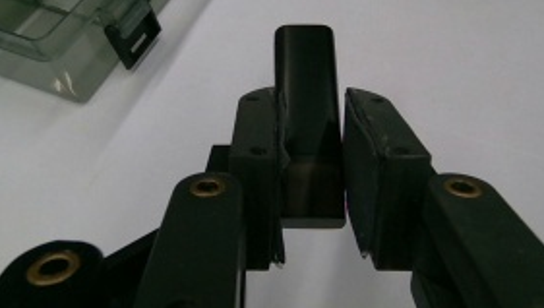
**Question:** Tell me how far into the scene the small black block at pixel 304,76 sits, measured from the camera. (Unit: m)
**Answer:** Looks like 0.104 metres.

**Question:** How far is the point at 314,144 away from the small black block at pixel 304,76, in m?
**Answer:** Roughly 0.018 metres.

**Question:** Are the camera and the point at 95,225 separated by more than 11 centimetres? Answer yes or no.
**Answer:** yes

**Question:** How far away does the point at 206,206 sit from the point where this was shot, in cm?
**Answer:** I'd say 7.0 centimetres.

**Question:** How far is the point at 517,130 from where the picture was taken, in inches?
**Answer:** Depth: 6.7 inches.

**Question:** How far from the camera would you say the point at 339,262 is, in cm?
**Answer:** Close to 14.7 centimetres.

